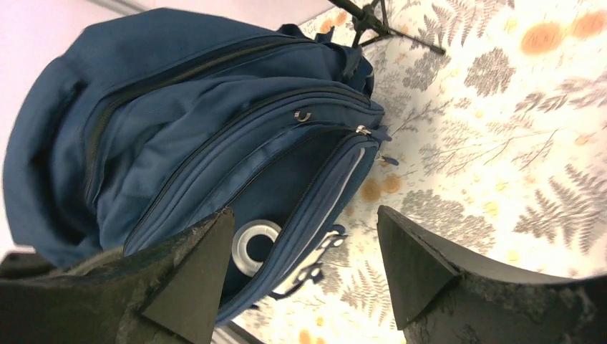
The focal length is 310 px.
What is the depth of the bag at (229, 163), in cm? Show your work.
Actual size ≈ 22.1 cm
Edges: (30, 92), (345, 204)
Size in the image = sqrt((345 - 30)^2 + (204 - 92)^2) = 334 px
Depth = focal length * actual size / size in the image = 310 * 22.1 / 334 = 20.5 cm
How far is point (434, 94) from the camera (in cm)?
44.1
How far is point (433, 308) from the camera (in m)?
0.083
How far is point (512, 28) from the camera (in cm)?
37.6
